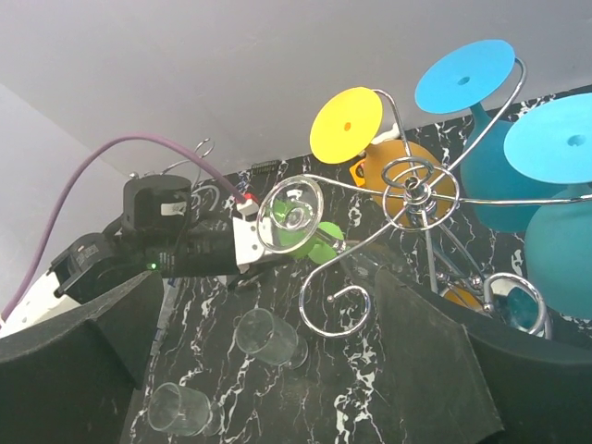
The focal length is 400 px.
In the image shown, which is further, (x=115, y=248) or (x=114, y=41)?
(x=114, y=41)

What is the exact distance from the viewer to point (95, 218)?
100.2 cm

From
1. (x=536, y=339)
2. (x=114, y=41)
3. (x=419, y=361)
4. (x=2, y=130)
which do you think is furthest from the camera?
(x=2, y=130)

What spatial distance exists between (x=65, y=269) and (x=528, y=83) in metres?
0.72

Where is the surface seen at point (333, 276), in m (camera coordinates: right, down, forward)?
(0.063, 0.093, 0.694)

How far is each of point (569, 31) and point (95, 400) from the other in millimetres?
730

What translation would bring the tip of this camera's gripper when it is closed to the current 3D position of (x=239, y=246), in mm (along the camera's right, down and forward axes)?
(-45, 7, 277)

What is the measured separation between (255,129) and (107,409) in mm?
796

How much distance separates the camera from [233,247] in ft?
1.53

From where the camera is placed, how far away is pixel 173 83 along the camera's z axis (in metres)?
0.78

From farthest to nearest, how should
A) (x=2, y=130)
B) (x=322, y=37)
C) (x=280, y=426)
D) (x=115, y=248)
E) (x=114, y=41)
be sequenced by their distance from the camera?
(x=2, y=130) > (x=114, y=41) > (x=322, y=37) > (x=280, y=426) > (x=115, y=248)

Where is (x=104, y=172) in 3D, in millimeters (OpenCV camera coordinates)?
(-511, -132, 1042)

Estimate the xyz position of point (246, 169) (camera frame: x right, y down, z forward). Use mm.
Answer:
(-121, -127, 973)

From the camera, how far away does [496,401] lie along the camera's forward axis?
0.07m

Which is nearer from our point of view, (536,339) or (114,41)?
(536,339)

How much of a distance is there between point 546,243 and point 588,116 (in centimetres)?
9.9

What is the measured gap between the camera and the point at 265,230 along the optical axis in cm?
35.0

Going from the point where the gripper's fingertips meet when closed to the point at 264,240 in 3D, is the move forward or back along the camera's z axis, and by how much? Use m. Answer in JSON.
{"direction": "forward", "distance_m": 0.200}

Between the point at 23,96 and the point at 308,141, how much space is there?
25.72 inches

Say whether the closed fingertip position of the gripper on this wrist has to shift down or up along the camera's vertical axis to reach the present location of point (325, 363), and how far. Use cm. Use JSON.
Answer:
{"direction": "down", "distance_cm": 20.0}

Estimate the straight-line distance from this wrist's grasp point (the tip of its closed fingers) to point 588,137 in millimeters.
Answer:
227

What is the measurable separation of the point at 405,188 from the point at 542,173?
0.09m

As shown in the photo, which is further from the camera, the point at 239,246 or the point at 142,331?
the point at 239,246

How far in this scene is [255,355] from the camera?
57.0cm

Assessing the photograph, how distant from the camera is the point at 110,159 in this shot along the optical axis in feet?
3.41

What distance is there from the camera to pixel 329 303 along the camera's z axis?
671 millimetres

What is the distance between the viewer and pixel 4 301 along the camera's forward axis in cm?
79.4
